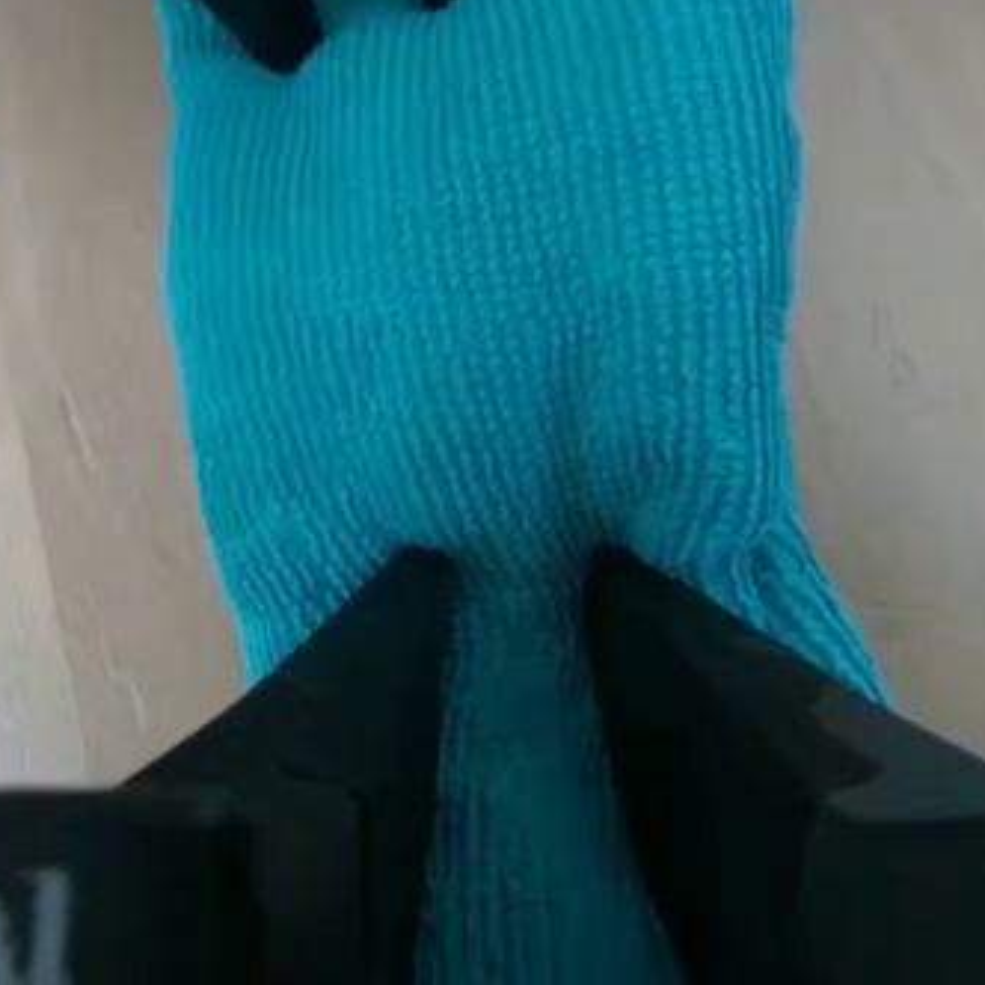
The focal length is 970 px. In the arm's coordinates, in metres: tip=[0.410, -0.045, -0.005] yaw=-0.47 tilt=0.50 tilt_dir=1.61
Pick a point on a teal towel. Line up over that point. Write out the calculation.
Teal towel: pixel (485, 209)
Spot straight below the gripper: (523, 617)
Error right in the picture: about -0.003 m
Error up in the picture: about 0.046 m
Picture right, in the arm's axes = (cos(yaw), sin(yaw)) = (cos(-0.47), sin(-0.47)) = (0.892, -0.453)
Picture up, in the arm's axes = (-sin(yaw), cos(yaw)) = (0.453, 0.892)
Move = error right * picture right + error up * picture up = -0.003 * (0.892, -0.453) + 0.046 * (0.453, 0.892) = (0.018, 0.042) m
New position = tip + move = (0.410, -0.045) + (0.018, 0.042) = (0.428, -0.003) m
Length of the move = sqrt(0.018^2 + 0.042^2) = 0.046 m
Lined up to begin with (within 0.02 m)? 0.046 >= 0.02, so no
